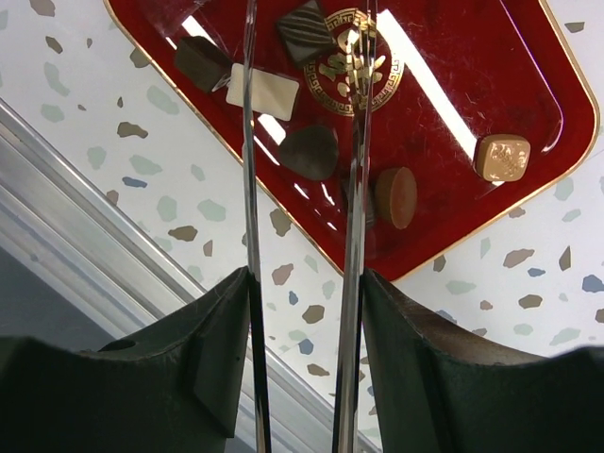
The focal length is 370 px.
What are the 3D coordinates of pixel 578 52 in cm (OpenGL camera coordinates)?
(14.6, 9.7, -19.8)

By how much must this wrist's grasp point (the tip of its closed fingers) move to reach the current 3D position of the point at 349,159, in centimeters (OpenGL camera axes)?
(2.6, 6.2, -7.8)

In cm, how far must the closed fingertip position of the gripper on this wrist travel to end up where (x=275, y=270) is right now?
11.8

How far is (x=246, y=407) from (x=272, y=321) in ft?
0.305

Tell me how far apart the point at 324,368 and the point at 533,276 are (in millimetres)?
170

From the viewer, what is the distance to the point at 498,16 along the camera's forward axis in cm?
19.1

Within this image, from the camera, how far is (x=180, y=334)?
0.266 ft

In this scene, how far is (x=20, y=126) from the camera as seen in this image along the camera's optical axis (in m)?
0.231

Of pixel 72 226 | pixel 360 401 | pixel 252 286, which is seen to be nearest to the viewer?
pixel 252 286

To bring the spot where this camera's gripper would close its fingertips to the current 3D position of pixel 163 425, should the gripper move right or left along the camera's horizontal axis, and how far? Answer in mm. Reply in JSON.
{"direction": "left", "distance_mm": 23}

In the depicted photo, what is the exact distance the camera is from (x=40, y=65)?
8.52 inches

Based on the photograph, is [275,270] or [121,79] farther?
[275,270]

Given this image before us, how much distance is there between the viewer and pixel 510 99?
0.681 ft

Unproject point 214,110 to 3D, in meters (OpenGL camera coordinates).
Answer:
(-0.054, 0.069, -0.211)

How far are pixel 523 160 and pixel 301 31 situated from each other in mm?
142

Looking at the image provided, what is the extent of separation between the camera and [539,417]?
1.63 inches

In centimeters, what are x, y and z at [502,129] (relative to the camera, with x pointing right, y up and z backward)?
(11.2, 6.0, -21.5)

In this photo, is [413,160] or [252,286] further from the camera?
[413,160]

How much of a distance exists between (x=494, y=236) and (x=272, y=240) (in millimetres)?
148

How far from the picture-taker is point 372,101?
0.691 ft

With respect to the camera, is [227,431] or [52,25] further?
[52,25]

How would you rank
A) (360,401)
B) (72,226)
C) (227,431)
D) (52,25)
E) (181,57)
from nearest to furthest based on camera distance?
(227,431), (181,57), (52,25), (72,226), (360,401)

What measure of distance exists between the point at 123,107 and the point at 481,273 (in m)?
0.257

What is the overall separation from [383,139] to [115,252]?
0.200 metres

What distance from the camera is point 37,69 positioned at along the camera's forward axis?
0.713ft

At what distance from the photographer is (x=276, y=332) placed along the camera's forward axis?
287 mm

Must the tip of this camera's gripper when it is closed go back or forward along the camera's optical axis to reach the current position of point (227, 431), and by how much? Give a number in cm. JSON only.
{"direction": "back", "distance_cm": 4.6}
